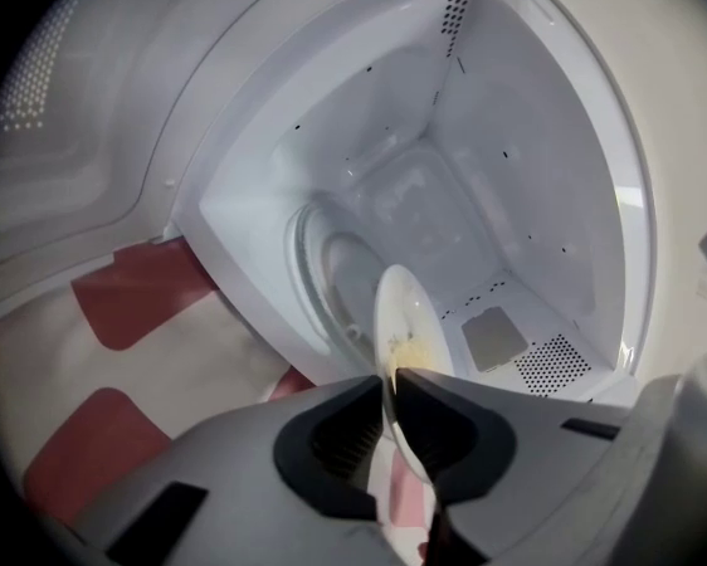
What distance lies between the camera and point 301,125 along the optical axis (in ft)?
0.366

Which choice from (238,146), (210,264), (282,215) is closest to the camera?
(238,146)

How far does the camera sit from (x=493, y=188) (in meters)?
0.182

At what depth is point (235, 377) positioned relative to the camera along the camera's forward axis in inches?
3.92

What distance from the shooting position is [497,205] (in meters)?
0.199

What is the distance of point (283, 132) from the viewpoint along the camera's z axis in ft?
0.277

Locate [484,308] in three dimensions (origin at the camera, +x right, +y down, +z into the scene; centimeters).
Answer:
(20.6, 4.2, 25.6)

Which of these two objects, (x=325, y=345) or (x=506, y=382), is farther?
(x=506, y=382)

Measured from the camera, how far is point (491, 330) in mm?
215

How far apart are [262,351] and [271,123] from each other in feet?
0.435

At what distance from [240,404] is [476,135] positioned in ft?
0.973

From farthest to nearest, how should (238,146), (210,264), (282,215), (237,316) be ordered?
(282,215)
(237,316)
(210,264)
(238,146)

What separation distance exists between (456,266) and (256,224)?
0.304 metres

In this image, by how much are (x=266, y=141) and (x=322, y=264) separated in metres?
0.094

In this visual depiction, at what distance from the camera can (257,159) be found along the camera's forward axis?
3.60 inches

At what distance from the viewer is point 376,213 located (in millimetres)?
299

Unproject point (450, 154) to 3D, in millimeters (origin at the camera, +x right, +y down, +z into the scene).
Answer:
(131, -181, 212)

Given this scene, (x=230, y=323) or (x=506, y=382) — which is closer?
(x=230, y=323)

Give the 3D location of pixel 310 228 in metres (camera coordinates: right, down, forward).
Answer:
(-0.038, -0.047, 0.160)

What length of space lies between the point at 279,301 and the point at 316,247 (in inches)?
2.57

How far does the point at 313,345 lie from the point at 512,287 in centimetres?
30.7

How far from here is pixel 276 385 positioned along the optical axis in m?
0.116
